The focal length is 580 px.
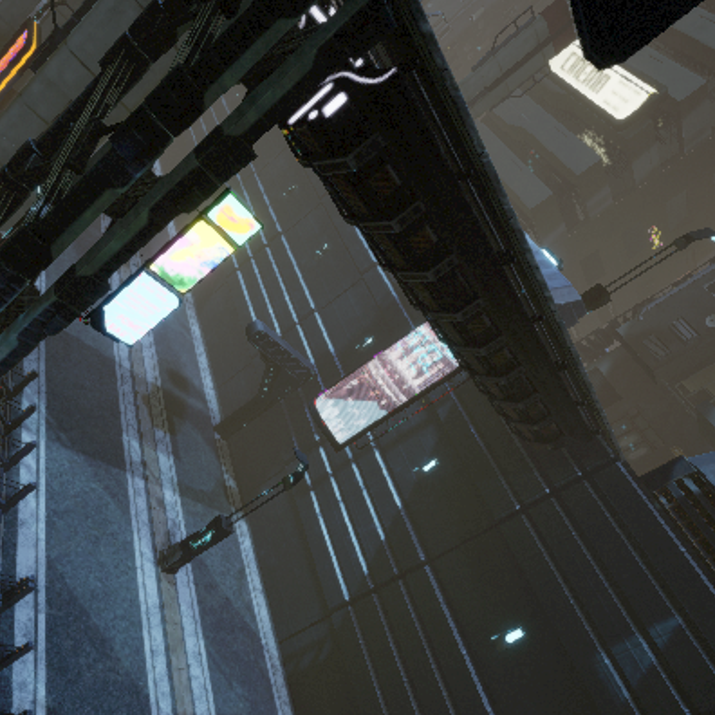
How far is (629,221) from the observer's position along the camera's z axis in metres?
41.0

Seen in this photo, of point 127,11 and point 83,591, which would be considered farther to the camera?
point 127,11

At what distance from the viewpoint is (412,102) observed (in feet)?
26.3

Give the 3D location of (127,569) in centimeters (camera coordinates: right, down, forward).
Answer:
(-622, 573, 1446)

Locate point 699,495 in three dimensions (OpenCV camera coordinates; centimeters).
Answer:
(846, 354, 1483)

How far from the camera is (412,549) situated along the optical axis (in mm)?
17244

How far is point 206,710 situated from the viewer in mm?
13682

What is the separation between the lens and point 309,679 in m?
16.9

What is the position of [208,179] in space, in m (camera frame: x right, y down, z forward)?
(-2.12, -2.42, 8.34)

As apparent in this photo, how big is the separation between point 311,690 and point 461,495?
25.2ft

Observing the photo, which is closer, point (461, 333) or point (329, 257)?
point (461, 333)

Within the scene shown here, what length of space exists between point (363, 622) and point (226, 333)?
15667 mm

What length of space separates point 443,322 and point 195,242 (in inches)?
204

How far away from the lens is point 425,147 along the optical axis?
335 inches

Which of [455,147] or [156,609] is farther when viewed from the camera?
[156,609]

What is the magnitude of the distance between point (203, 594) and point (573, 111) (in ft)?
125

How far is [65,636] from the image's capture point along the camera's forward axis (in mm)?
11630

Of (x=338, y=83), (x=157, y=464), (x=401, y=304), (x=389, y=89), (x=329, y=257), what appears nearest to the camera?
(x=389, y=89)

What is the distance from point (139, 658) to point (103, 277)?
381 inches

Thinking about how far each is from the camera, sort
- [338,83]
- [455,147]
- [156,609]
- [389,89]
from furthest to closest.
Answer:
[156,609], [455,147], [338,83], [389,89]

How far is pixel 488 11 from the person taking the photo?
57126 millimetres

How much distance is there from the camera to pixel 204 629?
15.5m

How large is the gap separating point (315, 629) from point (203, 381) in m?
12.3
